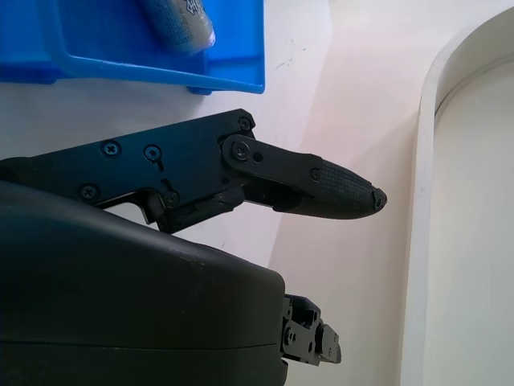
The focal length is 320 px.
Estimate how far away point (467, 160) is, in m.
0.858
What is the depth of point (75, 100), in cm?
22.6
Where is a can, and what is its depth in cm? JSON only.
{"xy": [181, 22], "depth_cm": 25.5}
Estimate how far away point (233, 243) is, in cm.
46.0
